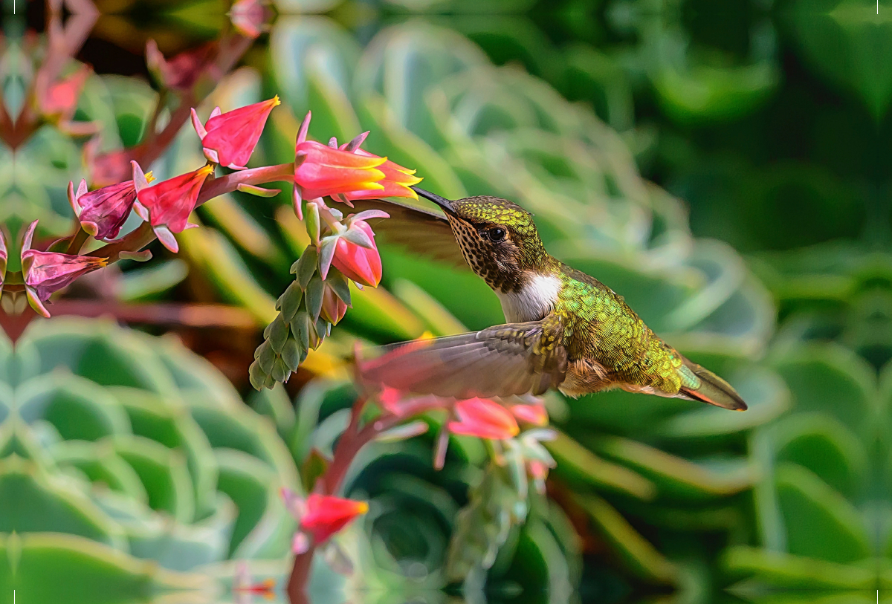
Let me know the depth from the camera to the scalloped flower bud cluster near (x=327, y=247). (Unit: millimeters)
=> The camera is 183 mm from the scalloped flower bud cluster near (x=327, y=247).
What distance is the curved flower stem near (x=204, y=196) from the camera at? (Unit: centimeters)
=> It's about 18.1 cm away.
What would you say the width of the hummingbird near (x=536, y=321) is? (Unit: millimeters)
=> Roughly 28 mm.
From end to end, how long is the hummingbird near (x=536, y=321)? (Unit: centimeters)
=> 8.3 cm, roughly.
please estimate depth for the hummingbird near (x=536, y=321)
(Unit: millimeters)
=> It's about 233 mm away.
